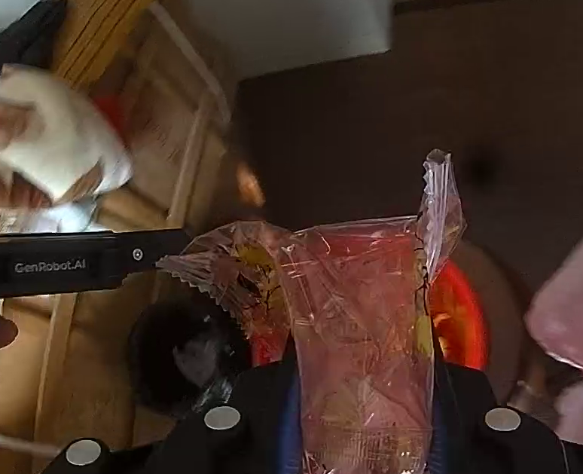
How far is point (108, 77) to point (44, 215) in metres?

0.334 m

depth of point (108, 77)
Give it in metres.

0.898 m

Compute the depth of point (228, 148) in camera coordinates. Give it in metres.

1.355 m

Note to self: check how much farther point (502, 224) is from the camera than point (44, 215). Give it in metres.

0.191 m

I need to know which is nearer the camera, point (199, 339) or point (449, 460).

Point (449, 460)

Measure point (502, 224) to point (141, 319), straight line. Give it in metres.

0.806 m

